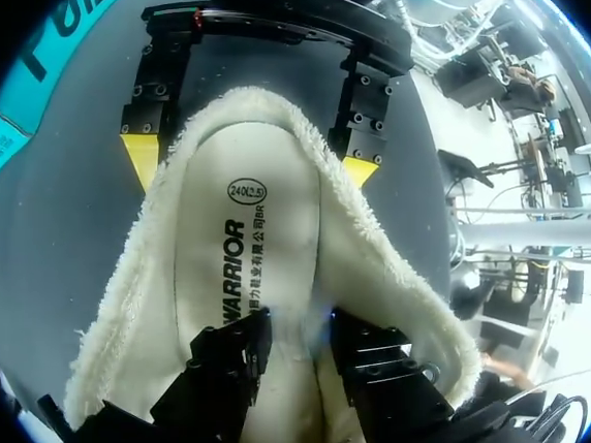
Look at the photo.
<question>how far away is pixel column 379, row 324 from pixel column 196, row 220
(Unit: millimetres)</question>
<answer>approx 93 mm</answer>
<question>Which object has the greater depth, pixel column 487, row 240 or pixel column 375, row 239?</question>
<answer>pixel column 487, row 240</answer>
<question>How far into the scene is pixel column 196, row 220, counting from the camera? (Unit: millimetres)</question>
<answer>93 mm.</answer>
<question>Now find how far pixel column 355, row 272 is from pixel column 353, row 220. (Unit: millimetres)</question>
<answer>About 22 mm, straight-line.</answer>
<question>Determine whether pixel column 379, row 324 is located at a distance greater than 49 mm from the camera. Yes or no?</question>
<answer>yes</answer>
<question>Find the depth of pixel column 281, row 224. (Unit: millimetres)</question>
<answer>Estimated at 99 mm.</answer>
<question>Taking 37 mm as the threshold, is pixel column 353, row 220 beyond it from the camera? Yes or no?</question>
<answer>yes</answer>
